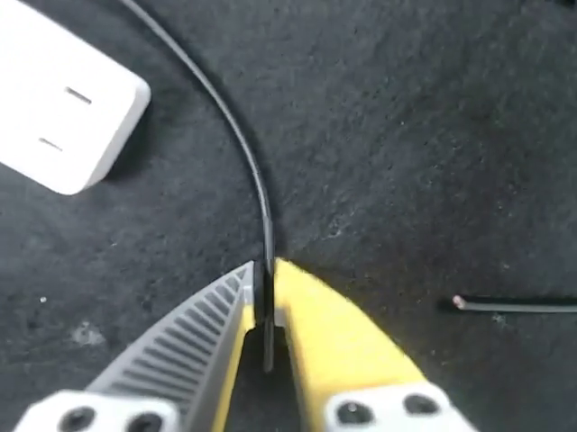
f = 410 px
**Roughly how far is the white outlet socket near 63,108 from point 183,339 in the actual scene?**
Roughly 0.056 metres in a straight line.

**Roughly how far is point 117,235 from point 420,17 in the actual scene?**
Roughly 0.096 metres in a straight line.

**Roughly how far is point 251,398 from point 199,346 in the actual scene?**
Roughly 0.038 metres in a straight line.

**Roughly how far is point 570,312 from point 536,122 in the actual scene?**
Roughly 0.062 metres in a straight line.

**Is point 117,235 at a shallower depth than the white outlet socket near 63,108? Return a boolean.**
false

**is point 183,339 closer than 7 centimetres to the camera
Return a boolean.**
false

